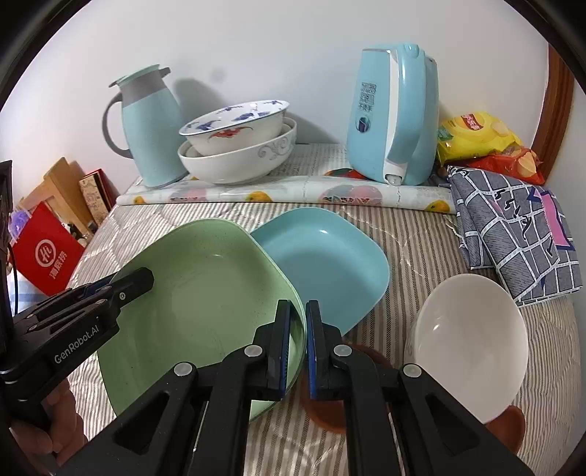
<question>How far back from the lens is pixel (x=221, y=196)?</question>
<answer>307 mm or so.</answer>
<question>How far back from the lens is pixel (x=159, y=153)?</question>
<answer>328 mm or so.</answer>
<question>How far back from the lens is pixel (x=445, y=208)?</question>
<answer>254 mm or so.</answer>
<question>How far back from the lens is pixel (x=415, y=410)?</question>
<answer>46 mm or so.</answer>
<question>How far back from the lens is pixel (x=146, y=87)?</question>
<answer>243 mm or so.</answer>
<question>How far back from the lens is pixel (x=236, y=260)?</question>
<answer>166 mm or so.</answer>
